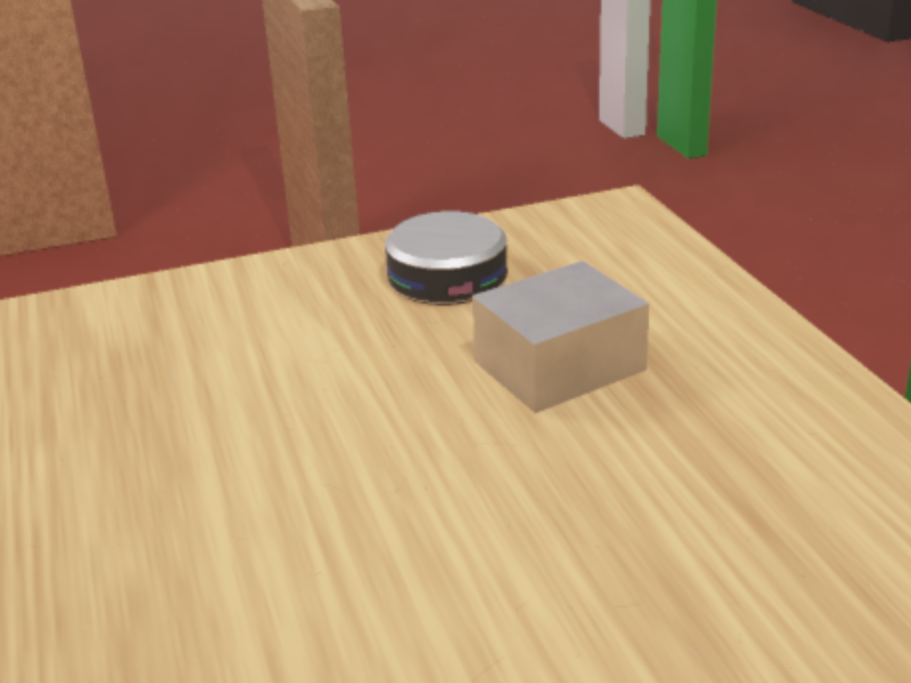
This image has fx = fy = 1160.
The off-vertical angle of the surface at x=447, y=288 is 0 degrees.
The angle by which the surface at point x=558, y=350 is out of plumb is 0 degrees.
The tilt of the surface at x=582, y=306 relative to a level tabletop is 0 degrees.
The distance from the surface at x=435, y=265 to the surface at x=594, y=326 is 15cm.
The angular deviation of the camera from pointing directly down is 59 degrees.
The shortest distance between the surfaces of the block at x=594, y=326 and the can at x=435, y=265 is 6cm.
